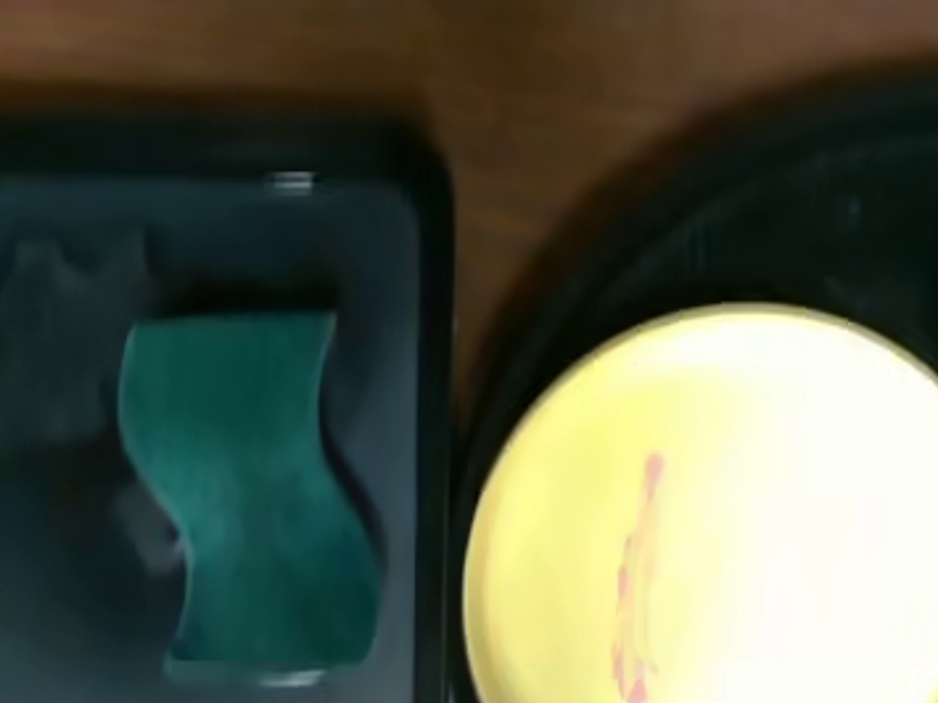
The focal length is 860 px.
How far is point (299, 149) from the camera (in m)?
0.28
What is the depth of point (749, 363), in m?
0.29
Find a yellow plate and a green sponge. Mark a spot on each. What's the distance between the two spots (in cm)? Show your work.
Yellow plate: pixel (743, 556), depth: about 29.8 cm
Green sponge: pixel (220, 371), depth: about 27.0 cm
Offset in the image plane: about 18.7 cm
Depth offset = 29.8 - 27.0 = 2.8 cm
Distance = sqrt(offset in the image plane^2 + depth offset^2) = sqrt(18.7^2 + 2.8^2) = 18.9 cm
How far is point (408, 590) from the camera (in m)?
0.30
